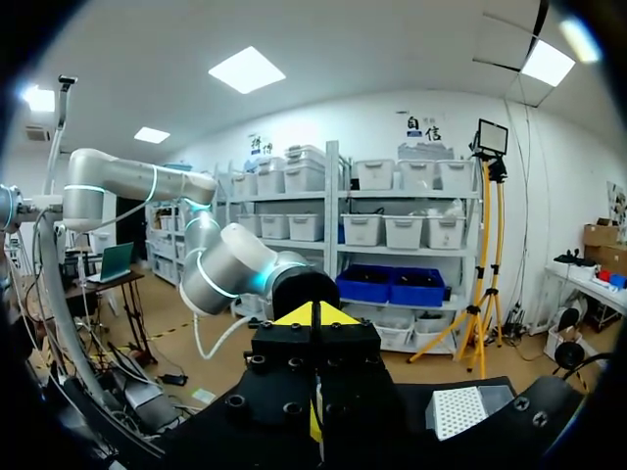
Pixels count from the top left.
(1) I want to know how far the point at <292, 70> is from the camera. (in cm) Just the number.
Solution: 163.7
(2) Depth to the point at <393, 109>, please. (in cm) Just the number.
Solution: 186.9
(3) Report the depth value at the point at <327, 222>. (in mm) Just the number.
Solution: 1635
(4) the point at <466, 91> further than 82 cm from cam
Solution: Yes.
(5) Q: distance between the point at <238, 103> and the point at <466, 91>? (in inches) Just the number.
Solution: 110.3
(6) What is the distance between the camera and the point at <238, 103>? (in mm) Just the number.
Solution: 2196
